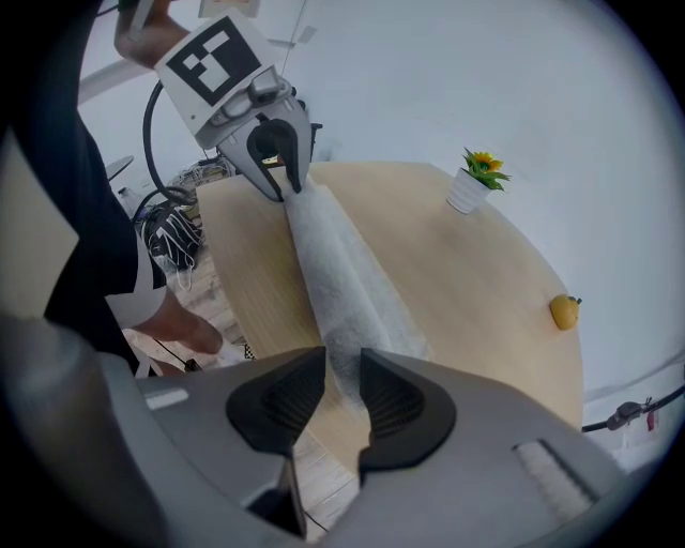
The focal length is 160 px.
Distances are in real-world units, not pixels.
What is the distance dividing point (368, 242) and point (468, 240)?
0.252m

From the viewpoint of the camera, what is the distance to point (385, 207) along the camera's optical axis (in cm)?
28.4

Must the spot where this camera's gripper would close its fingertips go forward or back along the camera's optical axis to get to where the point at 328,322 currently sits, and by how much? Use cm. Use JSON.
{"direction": "forward", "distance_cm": 2.2}

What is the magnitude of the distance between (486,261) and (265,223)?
15.84 inches

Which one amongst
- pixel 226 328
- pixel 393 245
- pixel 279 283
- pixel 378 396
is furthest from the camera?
pixel 226 328

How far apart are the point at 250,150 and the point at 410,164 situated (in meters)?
0.660

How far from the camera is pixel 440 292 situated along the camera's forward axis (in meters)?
0.187

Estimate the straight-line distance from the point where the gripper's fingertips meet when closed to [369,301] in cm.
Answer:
6.1

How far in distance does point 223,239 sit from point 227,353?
755 mm

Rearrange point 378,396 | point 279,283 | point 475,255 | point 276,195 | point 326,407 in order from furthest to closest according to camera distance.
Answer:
point 475,255 → point 276,195 → point 279,283 → point 326,407 → point 378,396

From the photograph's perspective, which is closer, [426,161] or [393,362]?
[393,362]

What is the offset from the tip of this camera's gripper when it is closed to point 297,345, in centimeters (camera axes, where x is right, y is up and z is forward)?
(-3.2, -0.9, 1.6)

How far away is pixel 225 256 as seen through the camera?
0.154m

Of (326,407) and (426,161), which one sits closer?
(326,407)

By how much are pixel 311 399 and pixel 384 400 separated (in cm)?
4.4

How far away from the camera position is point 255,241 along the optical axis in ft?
0.573

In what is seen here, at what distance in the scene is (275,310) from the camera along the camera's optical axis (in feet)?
0.442

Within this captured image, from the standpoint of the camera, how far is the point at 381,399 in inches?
2.82

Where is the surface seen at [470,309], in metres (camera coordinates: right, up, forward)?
(0.170, -0.054, 0.182)

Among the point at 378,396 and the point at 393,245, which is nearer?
the point at 378,396

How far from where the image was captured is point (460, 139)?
0.567 meters

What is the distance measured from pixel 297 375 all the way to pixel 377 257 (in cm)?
15.7

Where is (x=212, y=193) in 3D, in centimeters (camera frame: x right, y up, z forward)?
(-22.4, 13.1, 21.3)

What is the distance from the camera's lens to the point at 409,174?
0.465 metres

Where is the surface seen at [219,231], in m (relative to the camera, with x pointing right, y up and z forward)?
(-0.157, 0.049, 0.172)

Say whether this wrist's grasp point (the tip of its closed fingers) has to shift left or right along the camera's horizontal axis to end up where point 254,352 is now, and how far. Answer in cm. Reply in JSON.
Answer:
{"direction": "left", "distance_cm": 6.5}

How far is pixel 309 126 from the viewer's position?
147 millimetres
